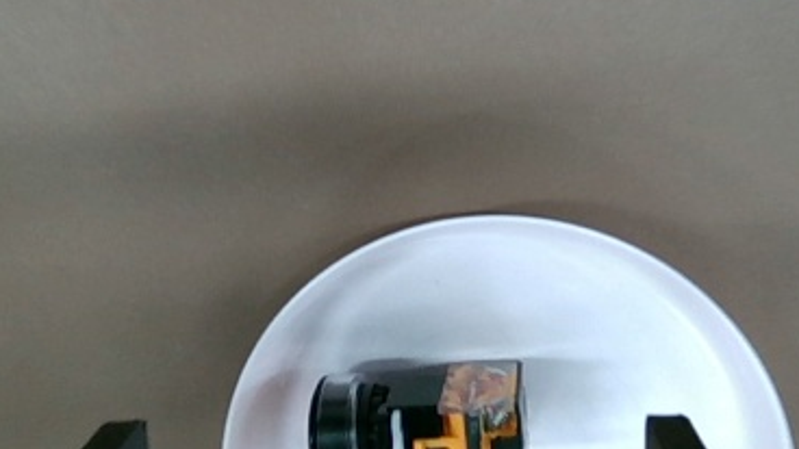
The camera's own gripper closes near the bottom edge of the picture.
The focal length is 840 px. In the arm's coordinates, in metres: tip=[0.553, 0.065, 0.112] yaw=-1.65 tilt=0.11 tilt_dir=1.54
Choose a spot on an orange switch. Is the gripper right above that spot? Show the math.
Orange switch: at (422, 430)
Going straight down, the gripper lands at: (455, 266)
Error right in the picture ≈ -0.008 m
Error up in the picture ≈ -0.042 m
Picture right, in the arm's axes = (cos(yaw), sin(yaw)) = (cos(-1.65), sin(-1.65)) = (-0.079, -0.997)
Picture up, in the arm's axes = (-sin(yaw), cos(yaw)) = (0.997, -0.079)
Move = error right × picture right + error up × picture up = -0.008 × (-0.079, -0.997) + (-0.042) × (0.997, -0.079) = (-0.041, 0.011) m
Target = tip + move = (0.553, 0.065) + (-0.041, 0.011) = (0.512, 0.076) m
Length of the move = √((-0.041)² + 0.011²) = 0.042 m
Lined up (within 0.02 m)? 0.042 ≥ 0.02, so no
